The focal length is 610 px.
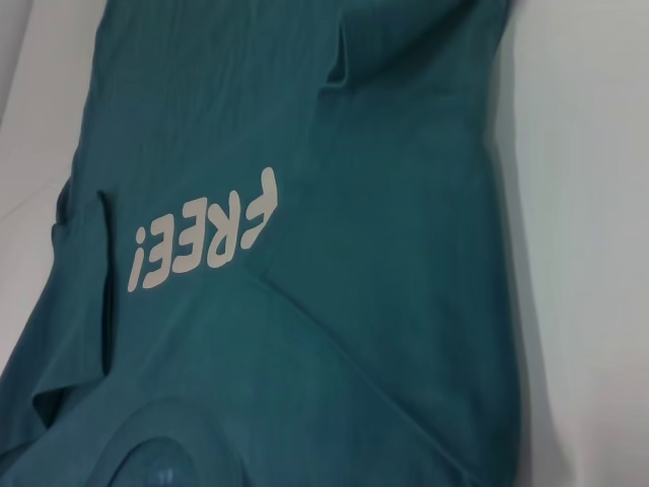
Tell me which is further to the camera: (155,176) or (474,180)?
(155,176)

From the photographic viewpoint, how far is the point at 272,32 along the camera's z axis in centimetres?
44.0

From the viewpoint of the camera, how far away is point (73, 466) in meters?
0.440

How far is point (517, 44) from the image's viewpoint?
28.0 cm

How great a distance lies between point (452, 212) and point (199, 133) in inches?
10.48

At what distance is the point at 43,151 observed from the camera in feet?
2.478

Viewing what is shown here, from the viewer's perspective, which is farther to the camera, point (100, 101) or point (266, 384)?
point (100, 101)

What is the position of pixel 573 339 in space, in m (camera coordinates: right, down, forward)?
(0.089, 0.034, 0.225)

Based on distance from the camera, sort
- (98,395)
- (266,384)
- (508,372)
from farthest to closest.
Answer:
1. (98,395)
2. (266,384)
3. (508,372)

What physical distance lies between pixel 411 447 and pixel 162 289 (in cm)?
24.1

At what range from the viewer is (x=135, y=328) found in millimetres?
442

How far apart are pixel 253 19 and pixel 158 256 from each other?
191mm

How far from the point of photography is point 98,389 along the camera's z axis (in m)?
0.449

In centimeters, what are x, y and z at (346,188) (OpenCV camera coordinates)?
(0.9, -3.1, 32.5)

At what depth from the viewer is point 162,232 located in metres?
0.462

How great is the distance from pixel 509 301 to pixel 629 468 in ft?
0.236

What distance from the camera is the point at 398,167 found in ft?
0.985

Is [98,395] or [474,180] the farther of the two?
[98,395]

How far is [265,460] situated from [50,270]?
402mm

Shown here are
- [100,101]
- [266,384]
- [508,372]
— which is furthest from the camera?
[100,101]

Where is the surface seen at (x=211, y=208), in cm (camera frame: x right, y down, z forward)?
(-8.1, -2.6, 42.2)

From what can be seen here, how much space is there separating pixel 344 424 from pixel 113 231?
12.82 inches

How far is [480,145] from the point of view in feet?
0.883
